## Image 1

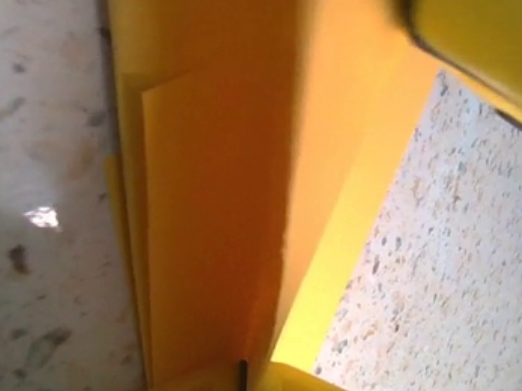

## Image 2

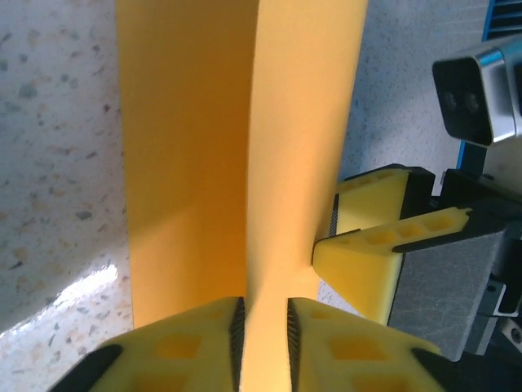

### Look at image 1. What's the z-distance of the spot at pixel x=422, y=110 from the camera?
12.6 centimeters

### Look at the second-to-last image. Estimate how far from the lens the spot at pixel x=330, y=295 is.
11.6 centimeters

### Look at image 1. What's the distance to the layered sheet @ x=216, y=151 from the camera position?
6.8 centimeters

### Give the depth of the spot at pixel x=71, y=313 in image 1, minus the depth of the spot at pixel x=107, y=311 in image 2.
-3.7 centimeters

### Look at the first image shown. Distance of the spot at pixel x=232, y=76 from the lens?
6.3 centimeters

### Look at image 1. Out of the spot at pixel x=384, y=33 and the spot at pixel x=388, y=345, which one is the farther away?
the spot at pixel x=388, y=345

